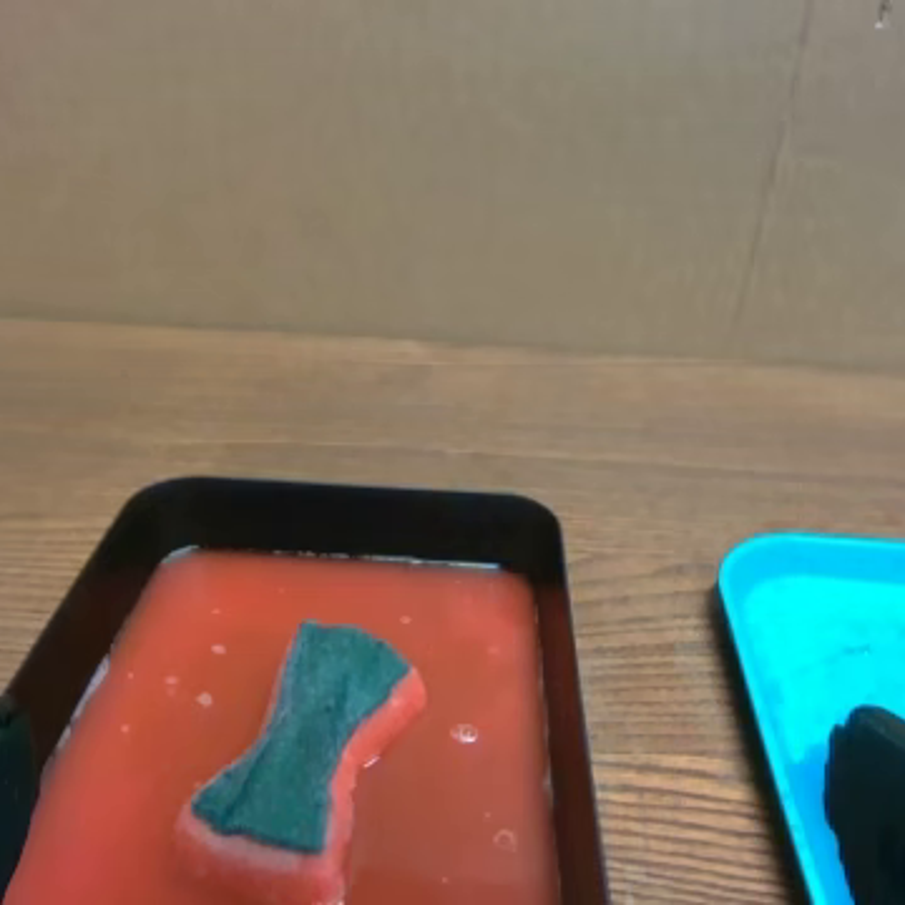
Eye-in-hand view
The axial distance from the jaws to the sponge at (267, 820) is 3.7 inches.
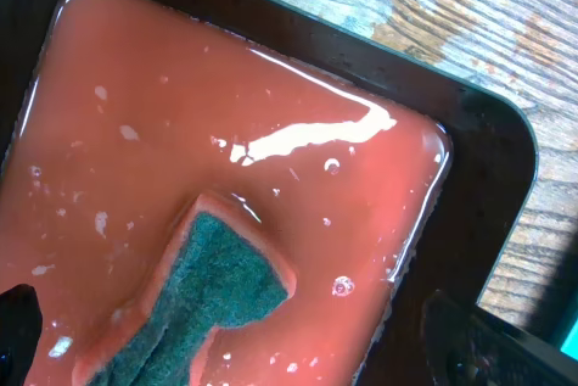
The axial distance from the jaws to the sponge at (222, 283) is 1.5 inches.
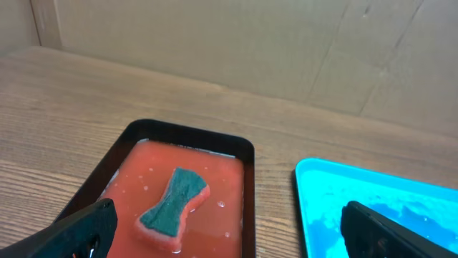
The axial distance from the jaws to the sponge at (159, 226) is 3.7 inches.
